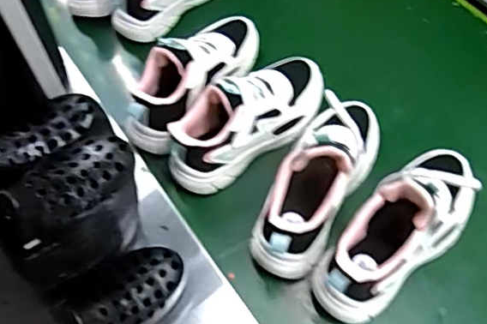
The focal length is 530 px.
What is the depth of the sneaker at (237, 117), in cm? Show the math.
Edge pixels: (170, 172), (319, 67)
Physical size across the line of sight ~ 23.1 cm
Apparent size = sqrt((319 - 170)**2 + (172 - 67)**2) = 182 px
Depth = focal length * physical size / apparent size = 530 * 23.1 / 182 = 67.3 cm
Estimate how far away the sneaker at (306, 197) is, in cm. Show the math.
Edge pixels: (365, 103), (266, 272)
Physical size across the line of sight ~ 22.7 cm
Apparent size = sqrt((365 - 266)**2 + (272 - 103)**2) = 196 px
Depth = focal length * physical size / apparent size = 530 * 22.7 / 196 = 61.4 cm
